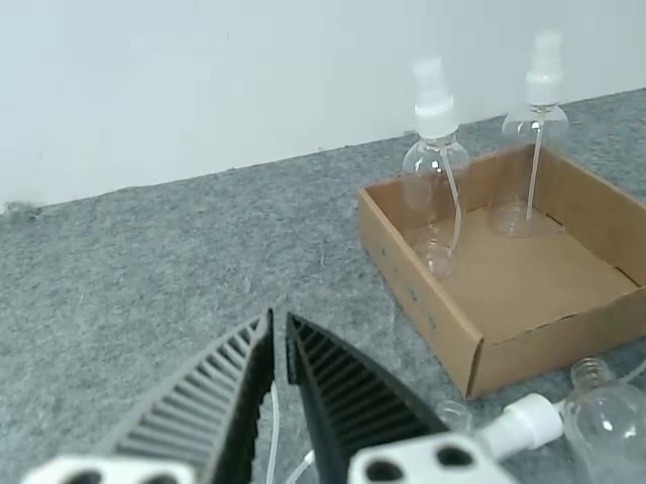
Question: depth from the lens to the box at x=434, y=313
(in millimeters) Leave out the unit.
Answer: 260

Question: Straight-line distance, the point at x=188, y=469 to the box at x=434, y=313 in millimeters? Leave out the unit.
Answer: 210

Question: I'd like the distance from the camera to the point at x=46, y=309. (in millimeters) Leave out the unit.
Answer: 340

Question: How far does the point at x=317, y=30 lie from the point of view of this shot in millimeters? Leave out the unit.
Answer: 420

